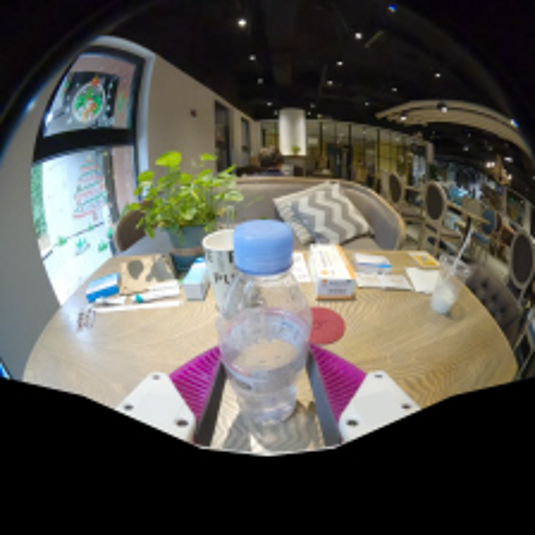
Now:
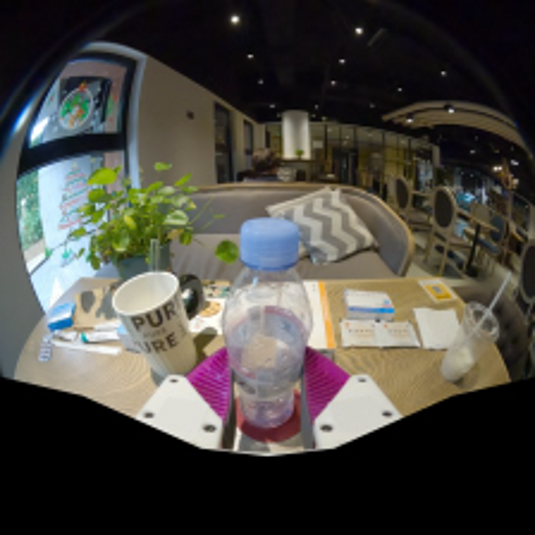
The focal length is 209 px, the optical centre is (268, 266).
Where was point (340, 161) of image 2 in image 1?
[334, 157]
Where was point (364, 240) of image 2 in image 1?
[361, 227]
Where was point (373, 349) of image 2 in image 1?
[378, 289]
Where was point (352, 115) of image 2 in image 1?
[347, 113]
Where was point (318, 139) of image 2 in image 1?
[313, 136]
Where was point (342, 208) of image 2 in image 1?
[342, 200]
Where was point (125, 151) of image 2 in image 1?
[134, 146]
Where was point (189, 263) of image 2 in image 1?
hidden
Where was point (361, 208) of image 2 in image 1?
[358, 200]
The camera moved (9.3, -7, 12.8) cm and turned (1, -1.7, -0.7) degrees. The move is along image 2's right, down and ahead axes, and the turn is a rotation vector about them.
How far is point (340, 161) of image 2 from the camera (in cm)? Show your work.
Same point in image 1: (334, 157)
Lens distortion: too large to triangulate
Depth ≈ 497.5 cm
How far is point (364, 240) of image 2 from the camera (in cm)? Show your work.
Same point in image 1: (361, 227)
Lens distortion: too large to triangulate
Depth ≈ 104.6 cm
